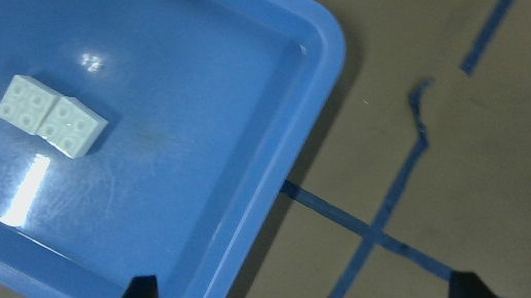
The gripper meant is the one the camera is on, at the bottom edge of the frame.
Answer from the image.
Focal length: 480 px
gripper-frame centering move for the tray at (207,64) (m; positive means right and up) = (-0.056, 0.072)
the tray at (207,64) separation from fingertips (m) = 0.224
